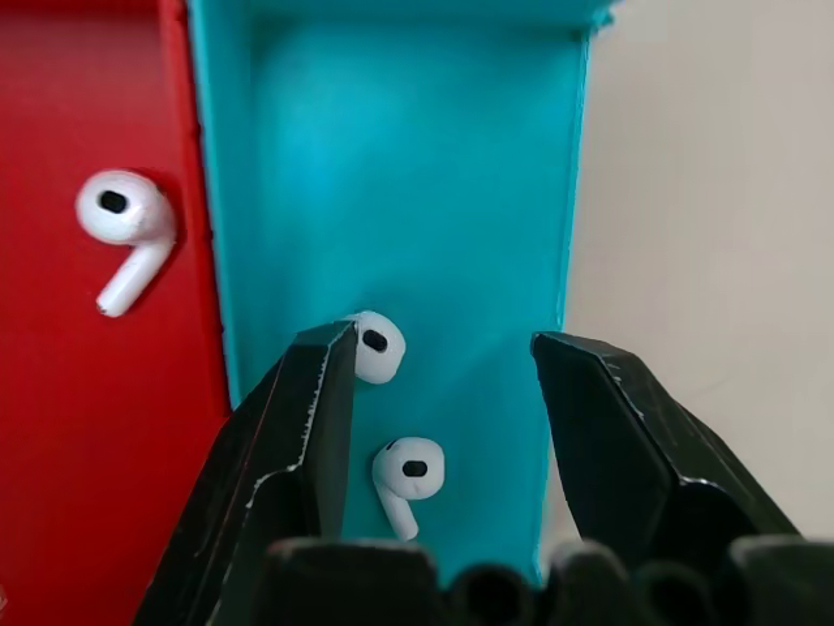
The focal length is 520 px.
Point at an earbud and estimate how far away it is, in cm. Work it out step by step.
Position in the image: (123, 209)
Edge pixels: (114, 170), (142, 291)
Size in pixels = sqrt((142 - 114)^2 + (291 - 170)^2) = 124 px
Real size ≈ 2.6 cm
Depth = focal length * real size / size in pixels = 520 * 2.6 / 124 = 10.9 cm
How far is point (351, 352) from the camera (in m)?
0.098
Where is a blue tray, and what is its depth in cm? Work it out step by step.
Position in the image: (392, 155)
Edge pixels: (219, 290), (564, 290)
Size in pixels = 564 - 219 = 345 px
Real size ≈ 7.5 cm
Depth = focal length * real size / size in pixels = 520 * 7.5 / 345 = 11.3 cm
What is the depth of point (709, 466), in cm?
6.2
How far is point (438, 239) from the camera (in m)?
0.114
